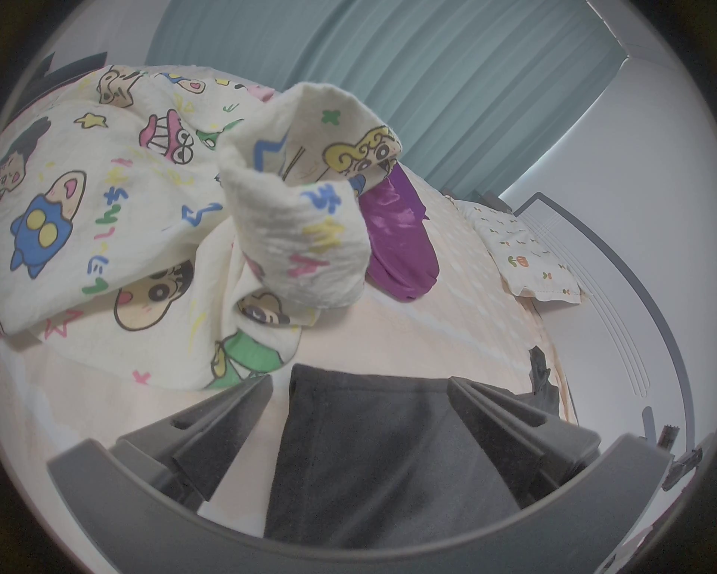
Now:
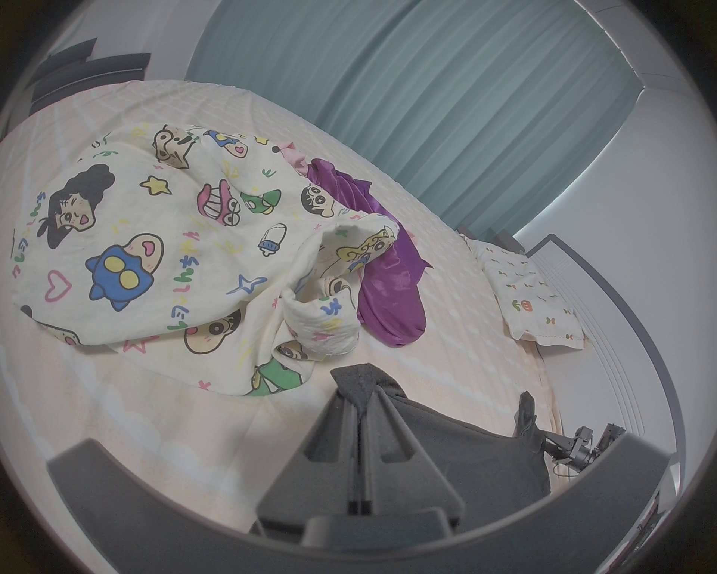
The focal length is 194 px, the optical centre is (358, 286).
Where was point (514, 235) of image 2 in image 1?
[500, 196]
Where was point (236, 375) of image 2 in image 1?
[187, 359]
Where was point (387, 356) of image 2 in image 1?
[398, 313]
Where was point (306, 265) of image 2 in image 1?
[272, 120]
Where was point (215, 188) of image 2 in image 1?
[162, 118]
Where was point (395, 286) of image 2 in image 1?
[399, 223]
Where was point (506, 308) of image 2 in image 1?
[502, 264]
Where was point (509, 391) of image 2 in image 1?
[519, 347]
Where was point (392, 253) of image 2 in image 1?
[389, 189]
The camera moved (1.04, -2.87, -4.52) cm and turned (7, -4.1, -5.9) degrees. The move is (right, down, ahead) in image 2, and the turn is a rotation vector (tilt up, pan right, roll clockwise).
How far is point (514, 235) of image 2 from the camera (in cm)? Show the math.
Same point in image 1: (500, 196)
Lens distortion: too large to triangulate
Estimated depth ≈ 119.5 cm
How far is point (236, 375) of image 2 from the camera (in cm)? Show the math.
Same point in image 1: (187, 359)
Lens distortion: too large to triangulate
Estimated depth ≈ 10.4 cm
